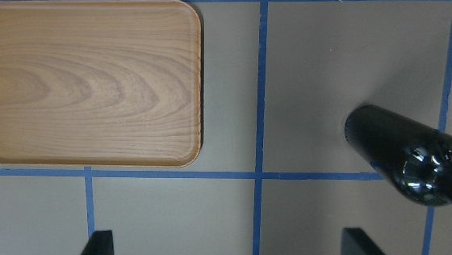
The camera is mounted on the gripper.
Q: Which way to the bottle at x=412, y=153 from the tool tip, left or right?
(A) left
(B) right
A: B
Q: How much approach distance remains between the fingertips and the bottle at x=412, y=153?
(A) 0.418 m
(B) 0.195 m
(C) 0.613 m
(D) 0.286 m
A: B
